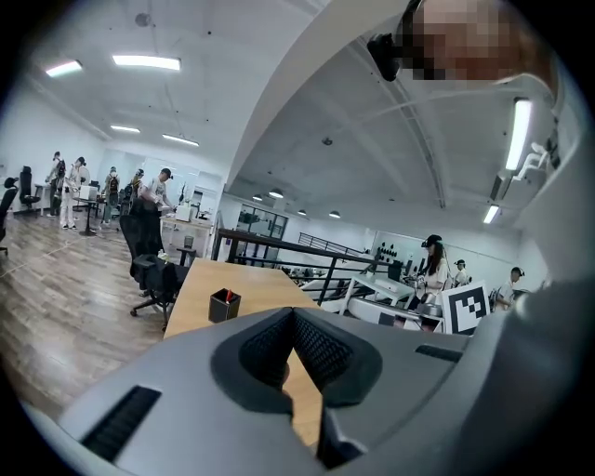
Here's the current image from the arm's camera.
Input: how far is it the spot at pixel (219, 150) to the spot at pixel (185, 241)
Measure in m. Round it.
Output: 3.6
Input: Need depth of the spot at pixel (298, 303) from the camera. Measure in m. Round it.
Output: 0.9
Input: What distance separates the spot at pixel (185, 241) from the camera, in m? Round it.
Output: 2.9
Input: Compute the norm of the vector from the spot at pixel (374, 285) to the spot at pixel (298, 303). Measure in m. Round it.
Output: 1.5
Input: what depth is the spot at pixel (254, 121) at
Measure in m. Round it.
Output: 1.2
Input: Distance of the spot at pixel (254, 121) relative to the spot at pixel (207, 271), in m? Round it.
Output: 1.5
